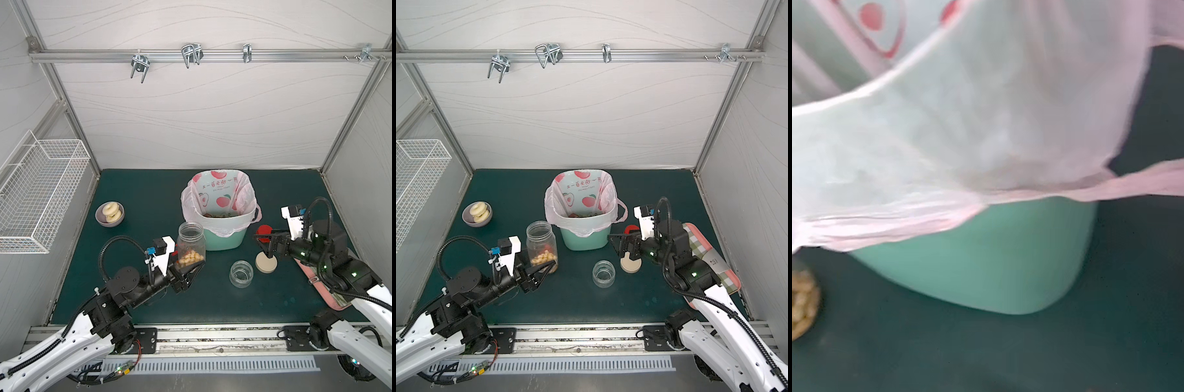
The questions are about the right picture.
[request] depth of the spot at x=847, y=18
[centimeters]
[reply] roughly 31.1 centimeters
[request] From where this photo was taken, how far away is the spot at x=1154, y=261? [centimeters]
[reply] roughly 35.2 centimeters
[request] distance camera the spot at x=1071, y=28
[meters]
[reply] roughly 0.173 meters
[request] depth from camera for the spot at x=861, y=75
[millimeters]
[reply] roughly 333 millimeters
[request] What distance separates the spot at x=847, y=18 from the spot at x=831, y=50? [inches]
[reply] roughly 1.0 inches
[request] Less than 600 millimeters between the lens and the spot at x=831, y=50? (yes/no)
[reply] yes
